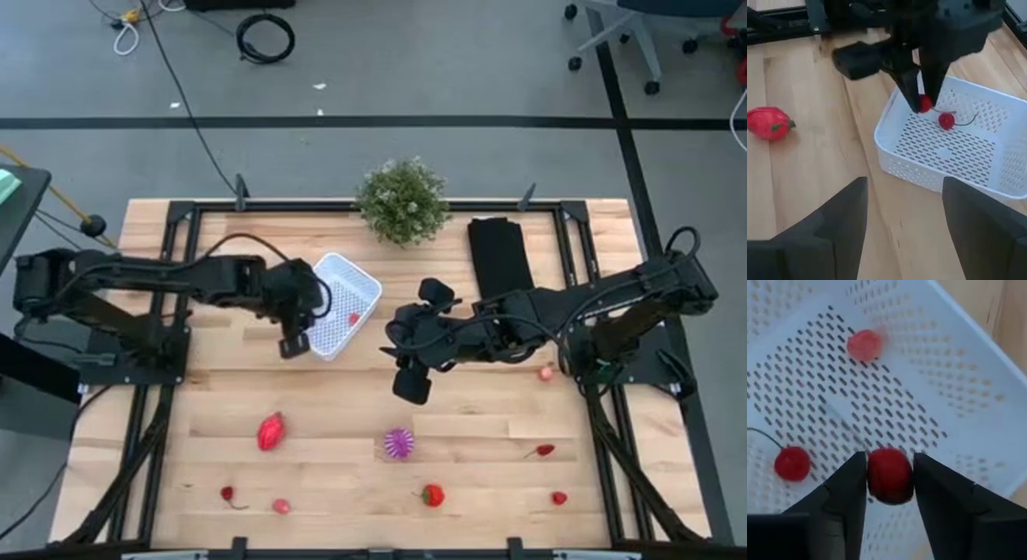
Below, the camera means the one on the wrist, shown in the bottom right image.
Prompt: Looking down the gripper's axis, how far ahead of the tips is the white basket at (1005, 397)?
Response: Looks like 2.7 cm.

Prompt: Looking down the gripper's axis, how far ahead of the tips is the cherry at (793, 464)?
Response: Looks like 6.2 cm.

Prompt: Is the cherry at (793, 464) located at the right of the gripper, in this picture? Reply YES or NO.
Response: NO.

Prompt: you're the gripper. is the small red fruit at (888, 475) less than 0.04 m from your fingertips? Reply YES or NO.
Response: YES.

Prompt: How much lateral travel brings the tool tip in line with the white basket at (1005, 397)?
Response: 6.0 cm to the right or so.

